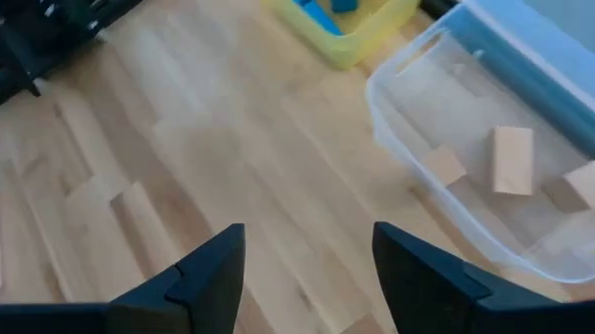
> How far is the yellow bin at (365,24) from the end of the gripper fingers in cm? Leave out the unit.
27.4
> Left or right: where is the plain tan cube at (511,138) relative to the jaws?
right
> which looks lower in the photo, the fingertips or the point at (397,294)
the point at (397,294)
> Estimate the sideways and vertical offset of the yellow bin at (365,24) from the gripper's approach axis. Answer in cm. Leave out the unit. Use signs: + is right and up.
7.1, 8.7
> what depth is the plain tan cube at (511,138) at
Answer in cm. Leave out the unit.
28.4
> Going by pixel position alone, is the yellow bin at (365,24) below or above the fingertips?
above
